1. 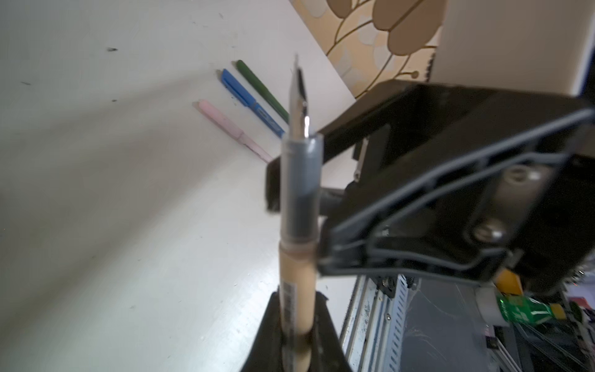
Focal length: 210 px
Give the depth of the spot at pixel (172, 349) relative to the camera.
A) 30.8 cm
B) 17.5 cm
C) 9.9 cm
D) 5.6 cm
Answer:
B)
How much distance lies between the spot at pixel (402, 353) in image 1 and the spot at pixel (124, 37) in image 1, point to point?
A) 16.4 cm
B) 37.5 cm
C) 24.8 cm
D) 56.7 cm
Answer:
D)
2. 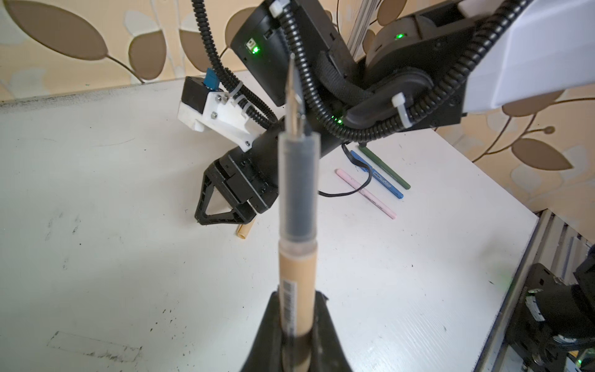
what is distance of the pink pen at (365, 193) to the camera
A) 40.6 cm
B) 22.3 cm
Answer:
A)
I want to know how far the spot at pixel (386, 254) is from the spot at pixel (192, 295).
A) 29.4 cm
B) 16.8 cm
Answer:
A)
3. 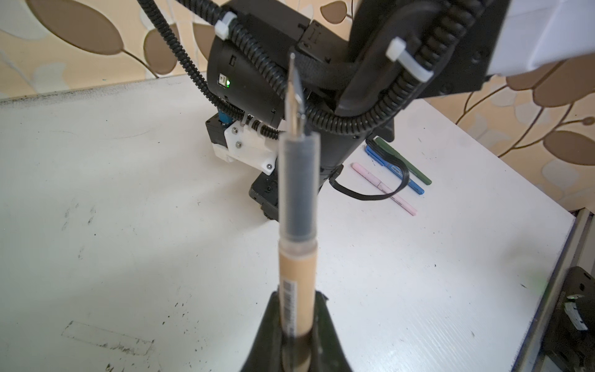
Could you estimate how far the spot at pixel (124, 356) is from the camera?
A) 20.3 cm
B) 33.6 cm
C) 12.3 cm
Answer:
A)
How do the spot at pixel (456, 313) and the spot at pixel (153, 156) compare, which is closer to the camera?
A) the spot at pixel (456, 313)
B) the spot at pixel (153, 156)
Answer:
A)
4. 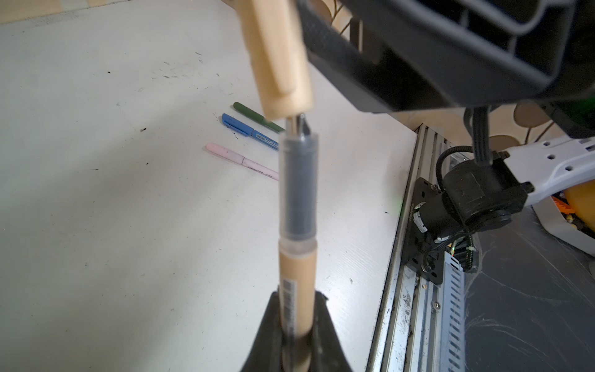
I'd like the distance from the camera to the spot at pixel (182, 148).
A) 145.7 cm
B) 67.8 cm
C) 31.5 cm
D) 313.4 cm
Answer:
C)
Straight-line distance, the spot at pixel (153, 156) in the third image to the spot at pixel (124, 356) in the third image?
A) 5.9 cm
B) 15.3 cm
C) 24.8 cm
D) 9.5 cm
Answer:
C)
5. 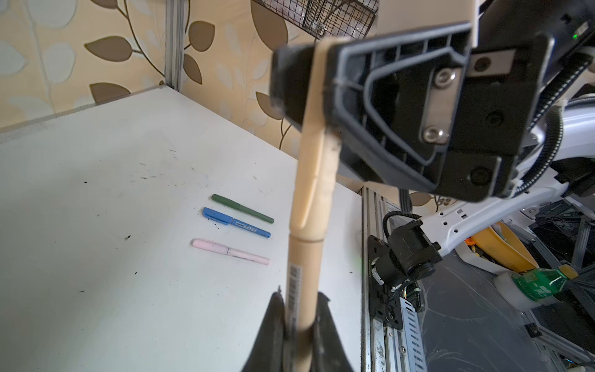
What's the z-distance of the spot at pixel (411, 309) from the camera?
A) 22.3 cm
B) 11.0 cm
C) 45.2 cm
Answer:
C)
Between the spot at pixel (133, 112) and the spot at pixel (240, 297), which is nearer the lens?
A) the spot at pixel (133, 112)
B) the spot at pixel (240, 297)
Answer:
B)
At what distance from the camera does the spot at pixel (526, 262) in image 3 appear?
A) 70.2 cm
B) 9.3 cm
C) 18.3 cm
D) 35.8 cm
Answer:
D)
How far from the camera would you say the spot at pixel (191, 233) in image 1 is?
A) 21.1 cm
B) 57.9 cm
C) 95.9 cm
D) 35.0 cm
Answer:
A)
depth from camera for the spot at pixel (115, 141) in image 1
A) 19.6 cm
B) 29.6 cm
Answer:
A)
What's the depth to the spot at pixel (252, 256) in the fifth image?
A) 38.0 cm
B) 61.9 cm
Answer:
A)
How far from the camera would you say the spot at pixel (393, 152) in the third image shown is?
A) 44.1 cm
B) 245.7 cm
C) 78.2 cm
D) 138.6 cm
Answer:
A)
